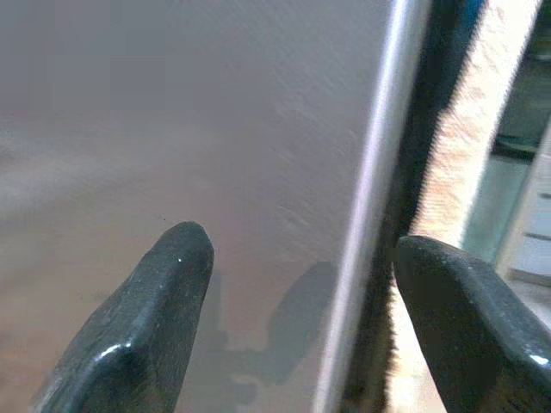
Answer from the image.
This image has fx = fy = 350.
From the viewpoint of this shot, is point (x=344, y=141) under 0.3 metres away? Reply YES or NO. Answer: YES
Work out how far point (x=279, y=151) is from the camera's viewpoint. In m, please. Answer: The range from the camera to point (x=279, y=151) is 0.153 metres.
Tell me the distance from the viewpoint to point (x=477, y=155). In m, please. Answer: Seen from the camera, point (x=477, y=155) lies at a depth of 0.147 metres.
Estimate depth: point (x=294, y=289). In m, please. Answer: The picture puts point (x=294, y=289) at a depth of 0.178 metres.
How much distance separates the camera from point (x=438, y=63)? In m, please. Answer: The picture puts point (x=438, y=63) at a depth of 0.127 metres.
